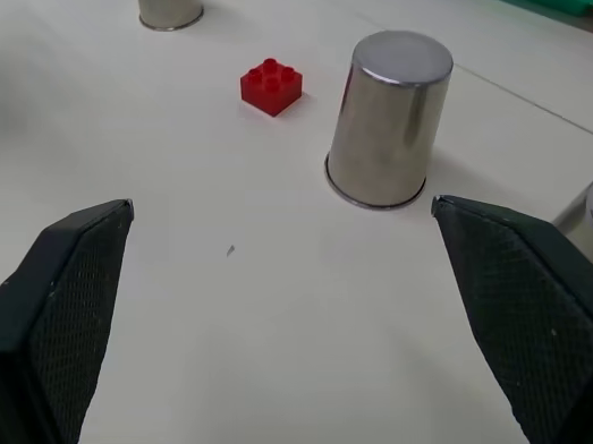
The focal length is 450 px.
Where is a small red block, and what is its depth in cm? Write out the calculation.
Pixel: (271, 86)
Opposite edges: (247, 73), (296, 100)
Apparent size = sqrt((296 - 247)**2 + (100 - 73)**2) = 56 px
Real size ~ 4.0 cm
Distance from the camera = focal length * real size / apparent size = 450 * 4.0 / 56 = 32.1 cm
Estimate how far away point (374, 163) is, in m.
0.24
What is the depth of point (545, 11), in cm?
39.2
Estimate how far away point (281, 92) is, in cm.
30.8
